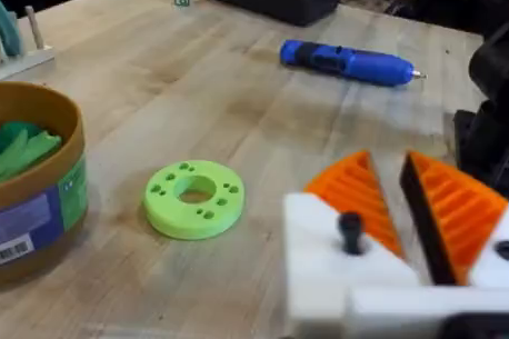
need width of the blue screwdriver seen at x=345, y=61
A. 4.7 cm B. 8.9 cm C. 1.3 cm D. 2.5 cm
A.
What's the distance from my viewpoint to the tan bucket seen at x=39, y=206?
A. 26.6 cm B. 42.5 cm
A.
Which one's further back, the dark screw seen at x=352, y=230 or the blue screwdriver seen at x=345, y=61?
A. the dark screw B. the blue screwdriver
B.
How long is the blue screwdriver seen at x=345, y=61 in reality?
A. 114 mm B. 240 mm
B.
